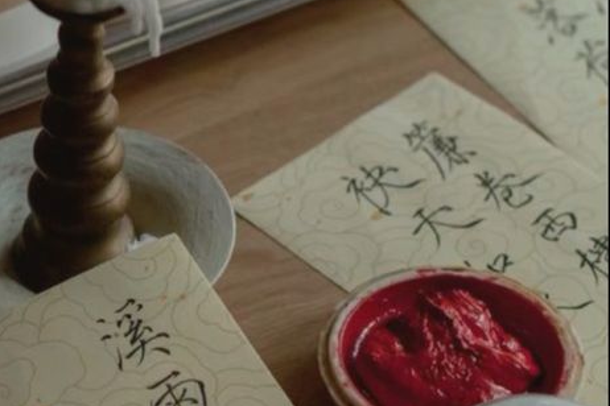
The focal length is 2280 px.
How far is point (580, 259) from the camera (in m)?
0.643
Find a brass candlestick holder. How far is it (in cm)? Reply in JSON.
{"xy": [75, 156], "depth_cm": 61.0}
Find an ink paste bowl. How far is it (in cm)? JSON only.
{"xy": [440, 352], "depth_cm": 59.6}
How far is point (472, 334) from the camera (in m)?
0.599
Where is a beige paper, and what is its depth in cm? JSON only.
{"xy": [449, 206], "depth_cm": 66.1}
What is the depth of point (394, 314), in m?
0.608
